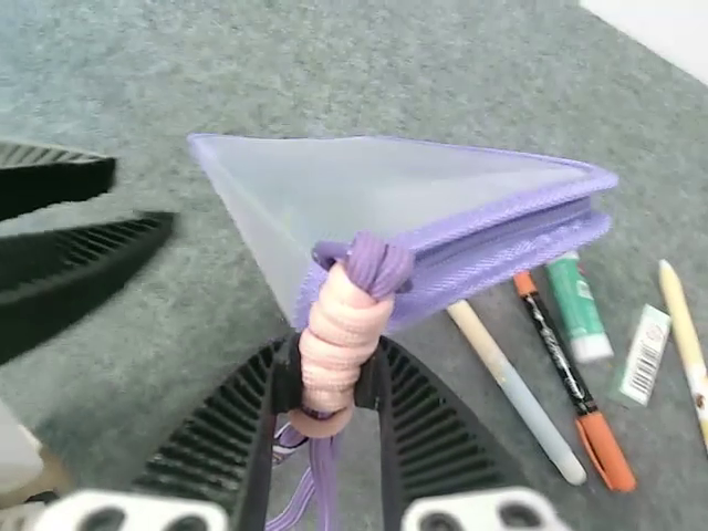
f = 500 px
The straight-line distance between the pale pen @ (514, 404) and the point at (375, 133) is 20.2 cm.
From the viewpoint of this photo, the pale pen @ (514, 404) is 28.0 cm away.
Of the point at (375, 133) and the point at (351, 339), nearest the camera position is the point at (351, 339).
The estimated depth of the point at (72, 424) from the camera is 26.2 cm.
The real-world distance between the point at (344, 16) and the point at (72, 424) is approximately 33.9 cm.
